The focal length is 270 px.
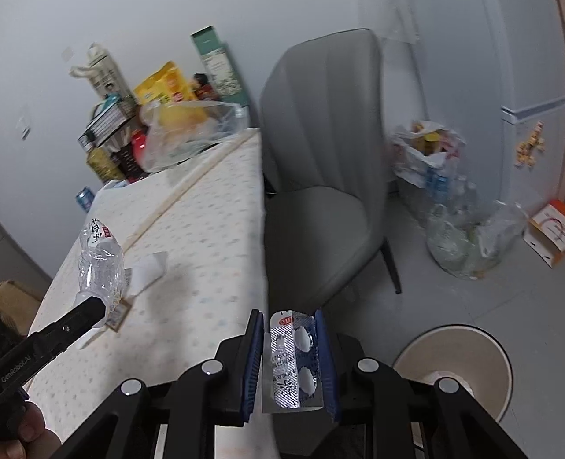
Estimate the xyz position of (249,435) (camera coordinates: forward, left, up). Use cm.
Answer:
(16.1, 2.6, -15.5)

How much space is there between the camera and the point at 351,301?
101.7 cm

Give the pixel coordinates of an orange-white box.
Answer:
(556,231)

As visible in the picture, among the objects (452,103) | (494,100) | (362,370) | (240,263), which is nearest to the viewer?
(362,370)

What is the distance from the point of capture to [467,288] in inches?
32.39

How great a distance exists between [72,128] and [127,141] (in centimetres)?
43.4

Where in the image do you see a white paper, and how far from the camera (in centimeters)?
(148, 273), 34.0 centimeters

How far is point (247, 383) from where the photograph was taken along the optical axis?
72mm

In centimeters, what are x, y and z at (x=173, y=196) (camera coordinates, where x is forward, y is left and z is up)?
(50.2, 21.5, 6.8)

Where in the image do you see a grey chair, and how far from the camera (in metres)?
[323,182], 0.873 metres

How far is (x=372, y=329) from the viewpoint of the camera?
0.893 metres

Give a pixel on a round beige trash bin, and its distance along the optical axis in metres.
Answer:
(455,367), 0.479 metres

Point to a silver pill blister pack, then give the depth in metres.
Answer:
(291, 362), 0.095 metres

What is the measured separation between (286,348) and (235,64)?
107.5 centimetres

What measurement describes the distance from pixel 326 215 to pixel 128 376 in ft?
2.095

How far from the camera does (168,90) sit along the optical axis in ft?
2.407

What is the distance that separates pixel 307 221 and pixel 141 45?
96.2 centimetres

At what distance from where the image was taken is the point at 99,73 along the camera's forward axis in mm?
740

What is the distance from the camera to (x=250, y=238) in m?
0.326

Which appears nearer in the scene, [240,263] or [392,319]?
[240,263]

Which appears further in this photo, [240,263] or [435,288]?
[435,288]

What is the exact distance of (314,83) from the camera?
0.689m
